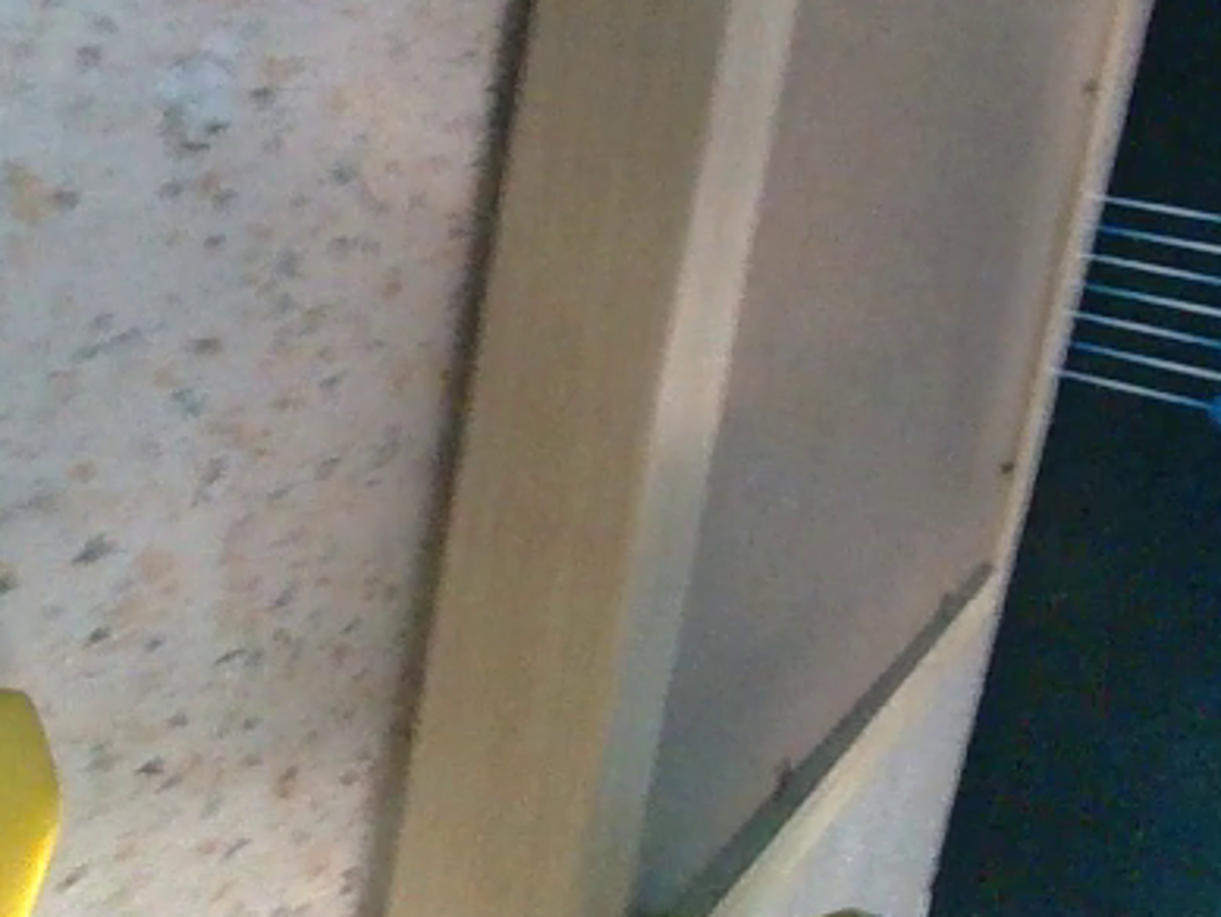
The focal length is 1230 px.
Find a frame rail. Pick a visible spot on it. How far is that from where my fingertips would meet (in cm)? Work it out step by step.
Where the fingertips would meet: at (644, 764), depth ≈ 9.3 cm
Frame rail: at (597, 350), depth ≈ 13.9 cm
Forward = object depth - fingertip depth = 13.9 - 9.3 = 4.6 cm
Right of the fingertips ≈ -0.5 cm
Down from the fingertips ≈ -3.0 cm
Total distance = √(forward² + right² + down²) = √(4.6² + (-0.5)² + (-3.0)²) = 5.5 cm
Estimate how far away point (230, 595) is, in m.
0.125
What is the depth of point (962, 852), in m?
0.733
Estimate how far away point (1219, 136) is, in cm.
72.4
